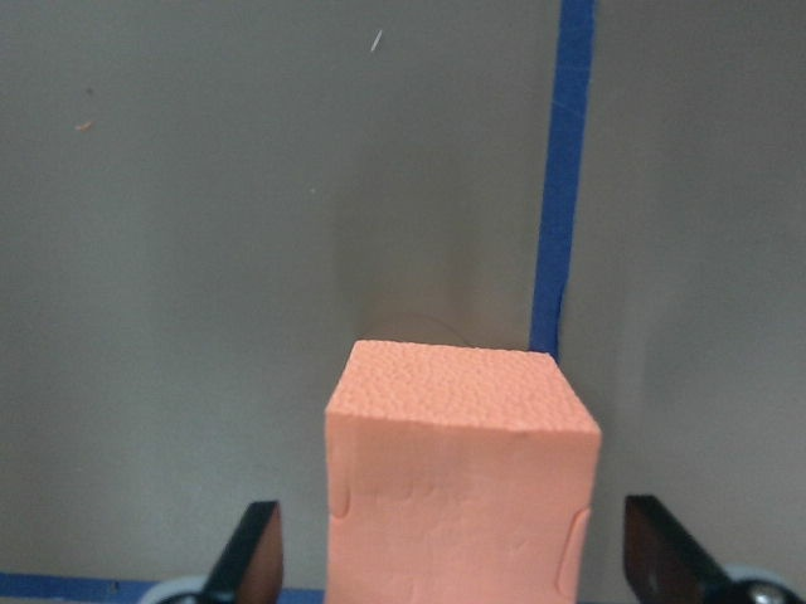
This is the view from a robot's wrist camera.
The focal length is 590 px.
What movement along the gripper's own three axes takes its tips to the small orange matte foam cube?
0.0 in right; 1.2 in up; 1.3 in back

